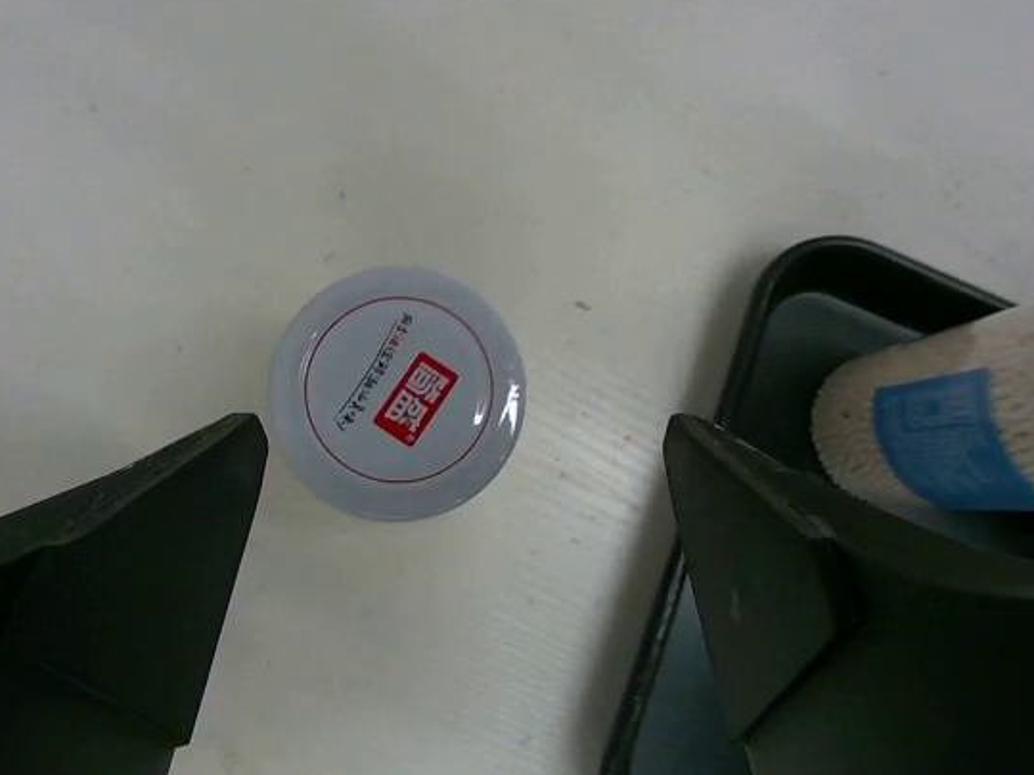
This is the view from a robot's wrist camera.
Prompt: Locate the white-lidded jar and estimate the distance from the camera (meters).
Response: (397, 391), 0.178 m

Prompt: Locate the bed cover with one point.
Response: I can't spot any bed cover.

